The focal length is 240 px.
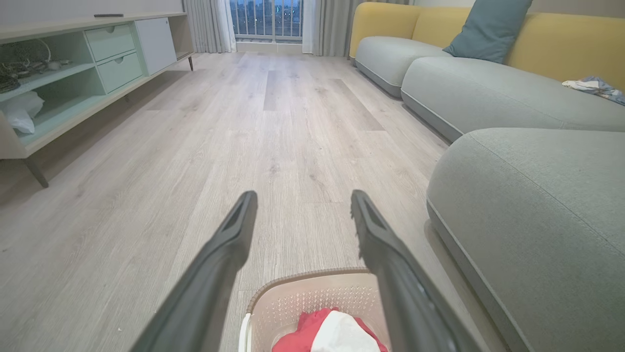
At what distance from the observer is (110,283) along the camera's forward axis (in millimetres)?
569

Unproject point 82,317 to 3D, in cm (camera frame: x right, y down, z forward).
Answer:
(-51.1, 33.4, 50.1)

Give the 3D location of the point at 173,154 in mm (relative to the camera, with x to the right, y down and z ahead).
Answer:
(-621, -60, 1072)

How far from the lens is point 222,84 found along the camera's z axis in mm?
2050

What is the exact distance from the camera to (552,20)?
1273 mm

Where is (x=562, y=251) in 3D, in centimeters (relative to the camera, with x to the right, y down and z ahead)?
(39.0, 12.9, 34.8)

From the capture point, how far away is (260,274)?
612 mm

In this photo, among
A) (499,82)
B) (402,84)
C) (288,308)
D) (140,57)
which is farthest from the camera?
(402,84)

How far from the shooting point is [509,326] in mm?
427

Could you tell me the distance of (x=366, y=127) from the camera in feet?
4.709

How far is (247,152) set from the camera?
1.120 metres

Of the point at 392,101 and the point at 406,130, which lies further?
the point at 392,101

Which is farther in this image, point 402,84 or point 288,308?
point 402,84

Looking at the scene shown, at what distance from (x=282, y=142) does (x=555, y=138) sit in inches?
39.33

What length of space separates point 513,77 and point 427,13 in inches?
68.67

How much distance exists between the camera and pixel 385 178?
100.9 cm

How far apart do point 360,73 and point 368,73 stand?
0.350m

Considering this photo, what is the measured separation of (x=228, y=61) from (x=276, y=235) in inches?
107.06

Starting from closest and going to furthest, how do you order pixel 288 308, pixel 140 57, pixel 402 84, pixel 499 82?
1. pixel 288 308
2. pixel 499 82
3. pixel 140 57
4. pixel 402 84

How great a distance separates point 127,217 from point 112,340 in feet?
1.256

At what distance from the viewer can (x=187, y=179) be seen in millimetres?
925

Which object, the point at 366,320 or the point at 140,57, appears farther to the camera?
the point at 140,57

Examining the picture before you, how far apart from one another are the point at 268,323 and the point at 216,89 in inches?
73.48
